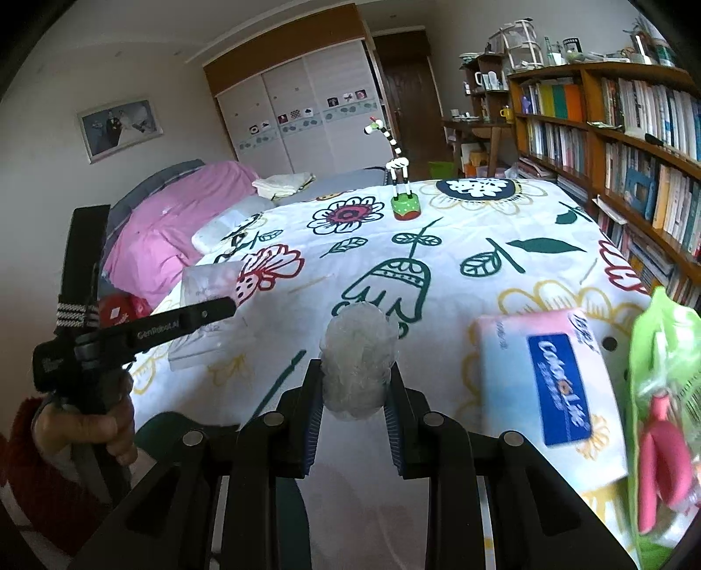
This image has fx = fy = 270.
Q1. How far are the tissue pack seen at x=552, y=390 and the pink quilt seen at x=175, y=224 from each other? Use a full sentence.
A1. The segment joining the tissue pack seen at x=552, y=390 and the pink quilt seen at x=175, y=224 has a length of 175 centimeters.

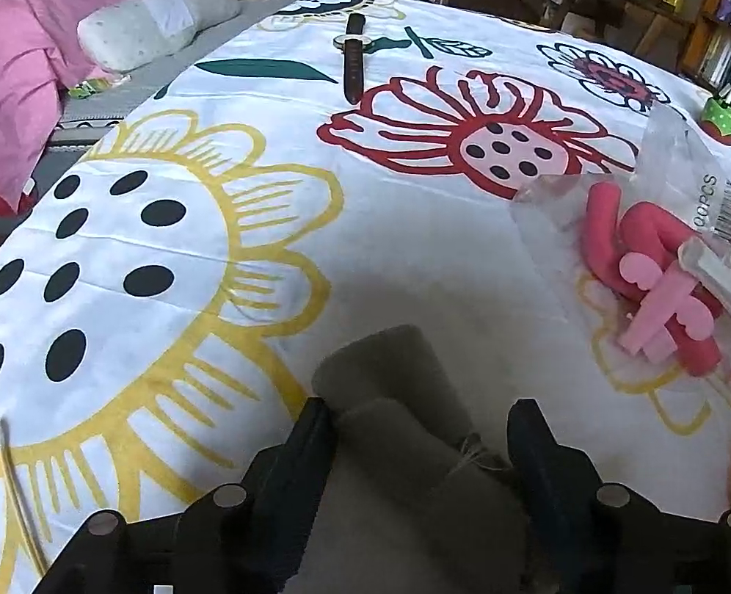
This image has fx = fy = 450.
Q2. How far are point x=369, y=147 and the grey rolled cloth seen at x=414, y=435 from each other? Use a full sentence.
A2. The segment joining point x=369, y=147 and the grey rolled cloth seen at x=414, y=435 has a length of 16 centimeters.

